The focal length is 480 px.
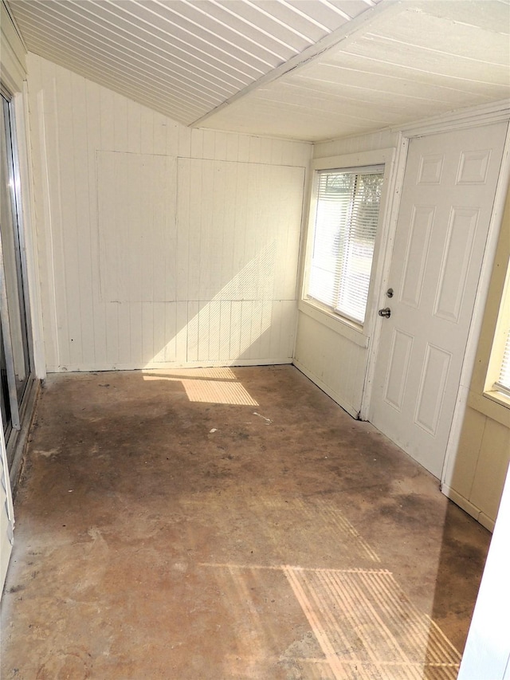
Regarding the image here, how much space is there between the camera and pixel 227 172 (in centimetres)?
470

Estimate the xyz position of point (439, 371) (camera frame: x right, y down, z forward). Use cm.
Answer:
(123, 21, 317)

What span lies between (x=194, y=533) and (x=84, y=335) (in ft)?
8.91

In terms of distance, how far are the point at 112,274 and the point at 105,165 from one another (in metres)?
0.99

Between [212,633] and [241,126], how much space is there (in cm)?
382

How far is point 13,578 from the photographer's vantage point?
7.18 feet

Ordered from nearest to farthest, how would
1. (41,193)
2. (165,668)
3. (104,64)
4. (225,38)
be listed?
(165,668)
(225,38)
(104,64)
(41,193)

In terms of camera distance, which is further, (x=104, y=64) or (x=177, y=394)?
(x=177, y=394)

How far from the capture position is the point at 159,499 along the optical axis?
112 inches

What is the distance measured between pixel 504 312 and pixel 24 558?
9.21 feet

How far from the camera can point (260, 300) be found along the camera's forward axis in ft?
17.0

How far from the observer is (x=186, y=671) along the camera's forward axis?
1816 millimetres

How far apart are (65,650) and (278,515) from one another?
1.27 m

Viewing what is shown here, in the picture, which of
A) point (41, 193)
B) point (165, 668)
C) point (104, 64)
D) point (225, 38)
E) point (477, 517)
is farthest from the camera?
point (41, 193)

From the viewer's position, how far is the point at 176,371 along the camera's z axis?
499 centimetres

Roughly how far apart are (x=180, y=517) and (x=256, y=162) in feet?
11.5

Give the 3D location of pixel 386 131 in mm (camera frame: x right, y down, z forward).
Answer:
(1007, -1604, 3648)

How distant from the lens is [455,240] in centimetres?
301

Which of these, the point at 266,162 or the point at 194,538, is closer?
the point at 194,538

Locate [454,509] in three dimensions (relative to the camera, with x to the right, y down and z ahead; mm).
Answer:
(1234, 1044, 2936)

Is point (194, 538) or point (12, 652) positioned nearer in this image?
point (12, 652)

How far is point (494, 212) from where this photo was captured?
2691mm

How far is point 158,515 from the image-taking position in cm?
270
